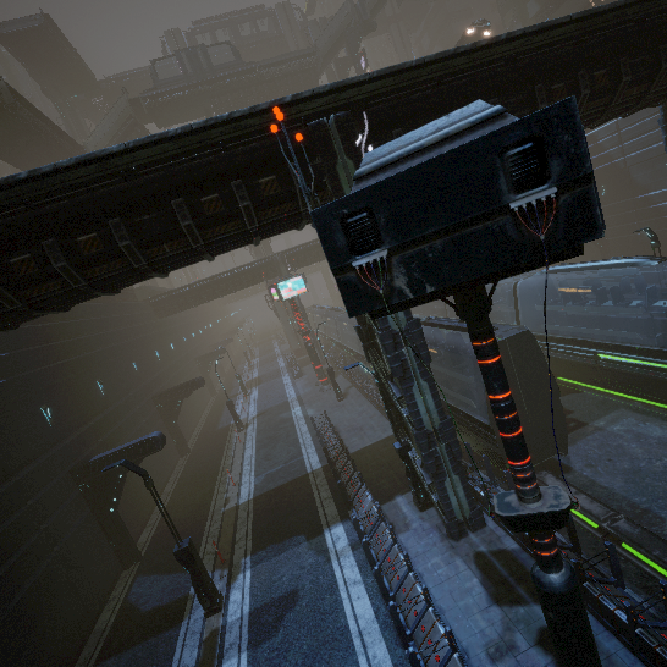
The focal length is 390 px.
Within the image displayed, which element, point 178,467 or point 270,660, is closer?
point 270,660

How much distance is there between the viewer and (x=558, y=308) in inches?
695

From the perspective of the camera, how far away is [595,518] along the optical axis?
10580mm

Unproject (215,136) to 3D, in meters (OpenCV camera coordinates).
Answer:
(-2.48, -4.17, 8.59)

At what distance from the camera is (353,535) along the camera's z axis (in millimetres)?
13210

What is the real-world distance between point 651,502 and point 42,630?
18836 mm

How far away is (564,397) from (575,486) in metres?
8.05

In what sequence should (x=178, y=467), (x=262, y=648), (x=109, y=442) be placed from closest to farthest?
(x=262, y=648)
(x=109, y=442)
(x=178, y=467)

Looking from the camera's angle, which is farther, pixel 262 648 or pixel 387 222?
pixel 262 648

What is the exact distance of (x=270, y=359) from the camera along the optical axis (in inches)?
2250

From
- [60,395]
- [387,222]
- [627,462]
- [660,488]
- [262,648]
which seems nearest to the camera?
[387,222]

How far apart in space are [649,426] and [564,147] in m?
16.0

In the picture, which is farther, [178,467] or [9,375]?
[178,467]

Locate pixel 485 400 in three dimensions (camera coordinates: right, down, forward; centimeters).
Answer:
(502, 221, 1258)

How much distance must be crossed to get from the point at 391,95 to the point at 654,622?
12073 millimetres

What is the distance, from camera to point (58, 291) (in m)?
9.00

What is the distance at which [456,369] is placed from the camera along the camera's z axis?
15.7 m

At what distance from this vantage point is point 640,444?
13793 mm

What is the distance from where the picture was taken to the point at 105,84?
54.3 meters

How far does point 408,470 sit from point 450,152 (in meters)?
11.8

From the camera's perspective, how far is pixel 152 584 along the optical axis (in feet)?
48.7

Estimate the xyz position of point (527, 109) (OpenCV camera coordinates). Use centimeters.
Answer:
(499, -573, 1005)

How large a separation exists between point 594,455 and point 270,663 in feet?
42.2
